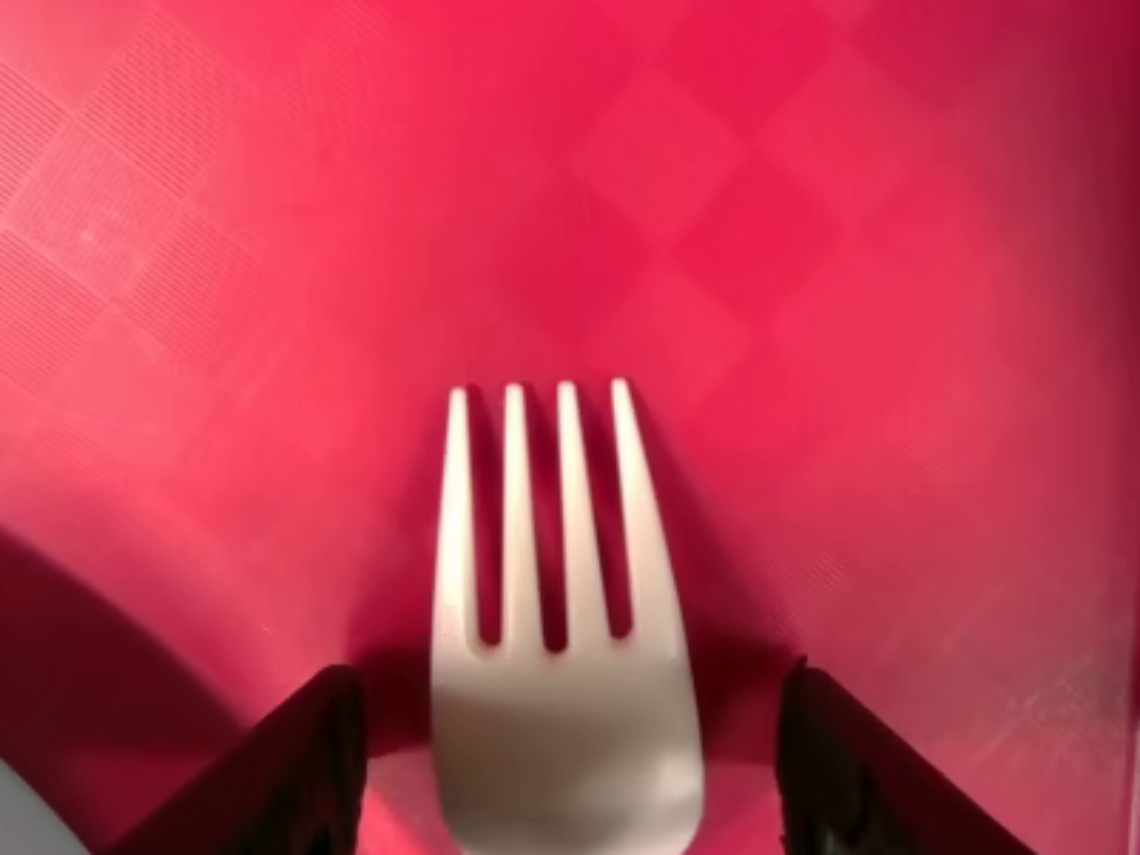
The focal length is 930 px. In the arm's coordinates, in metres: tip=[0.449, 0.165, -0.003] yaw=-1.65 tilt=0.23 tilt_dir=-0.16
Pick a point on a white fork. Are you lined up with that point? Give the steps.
White fork: at (570, 771)
Where the gripper would land: (569, 710)
Error right in the image ≈ 0.000 m
Error up in the image ≈ -0.002 m
Image right, in the arm's axes = (cos(yaw), sin(yaw)) = (cos(-1.65), sin(-1.65)) = (-0.079, -0.997)
Image up, in the arm's axes = (-sin(yaw), cos(yaw)) = (0.997, -0.079)
Move = error right * image right + error up * image up = 0.000 * (-0.079, -0.997) + (-0.002) * (0.997, -0.079) = (-0.002, 0.000) m
Goal = tip + move = (0.449, 0.165) + (-0.002, 0.000) = (0.447, 0.165) m
Length of the move = sqrt((-0.002)^2 + 0.000^2) = 0.002 m
Lined up (within 0.02 m)? 0.002 < 0.02, so yes
